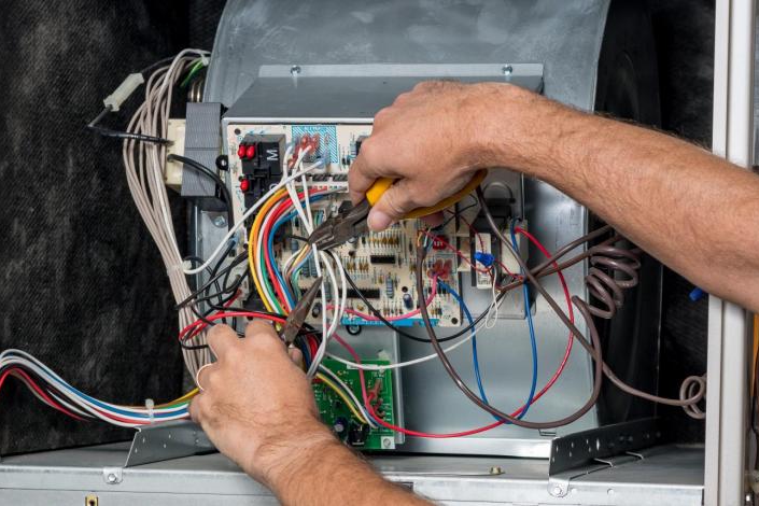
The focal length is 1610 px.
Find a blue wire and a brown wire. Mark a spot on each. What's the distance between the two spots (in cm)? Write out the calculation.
Blue wire: at (531, 333), depth: about 123.6 cm
Brown wire: at (593, 347), depth: about 114.9 cm
Offset in the image plane: about 3.6 cm
Depth offset = 123.6 - 114.9 = 8.7 cm
Total distance = sqrt(offset in the image plane^2 + depth offset^2) = sqrt(3.6^2 + 8.7^2) = 9.4 cm
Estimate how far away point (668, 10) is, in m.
1.51
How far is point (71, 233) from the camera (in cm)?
128.8
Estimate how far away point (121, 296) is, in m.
1.36
